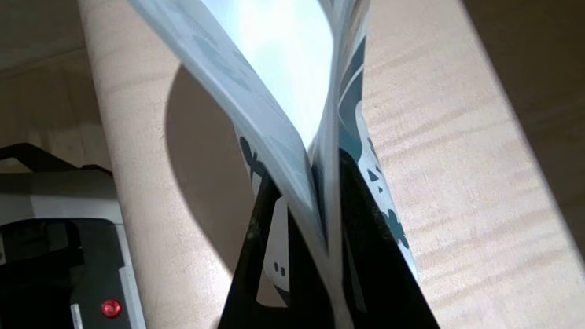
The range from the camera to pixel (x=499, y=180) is 0.26 m.
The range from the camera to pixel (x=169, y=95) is 0.26 m.
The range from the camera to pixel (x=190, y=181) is 0.25 m.
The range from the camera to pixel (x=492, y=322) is 0.24 m.
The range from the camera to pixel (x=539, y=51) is 0.28 m.
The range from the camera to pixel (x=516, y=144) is 0.27 m.
